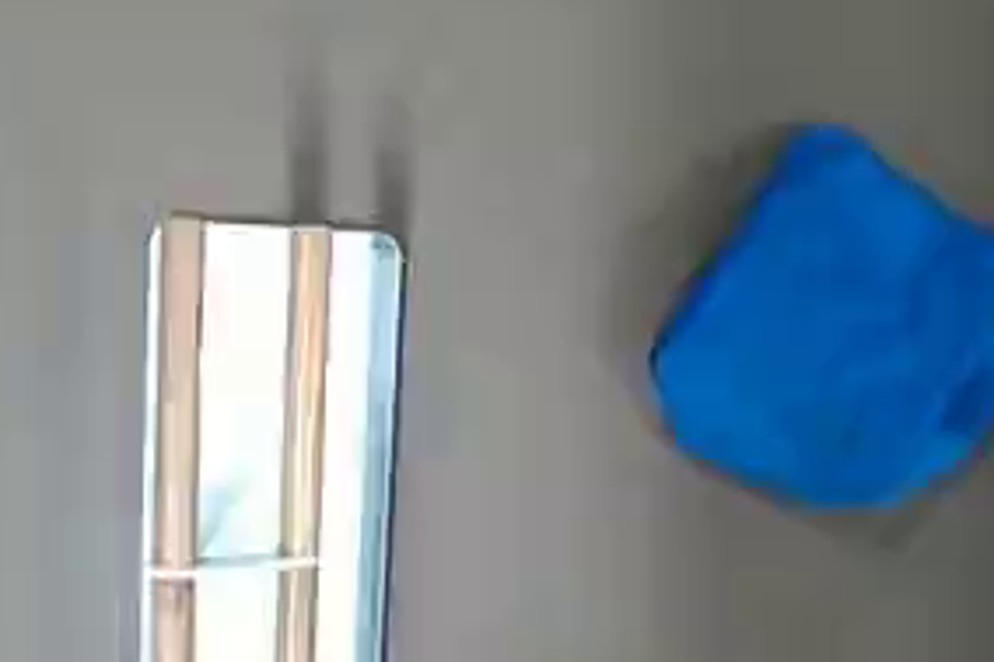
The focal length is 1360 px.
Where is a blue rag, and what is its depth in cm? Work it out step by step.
Pixel: (838, 362)
Endpoints: (761, 485), (944, 204)
Apparent size = √((944 - 761)² + (485 - 204)²) = 335 px
True size ≈ 14.0 cm
Depth = focal length · true size / apparent size = 1360 · 14.0 / 335 = 56.8 cm
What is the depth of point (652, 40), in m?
0.568
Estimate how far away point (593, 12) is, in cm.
56.6
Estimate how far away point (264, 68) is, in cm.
57.0
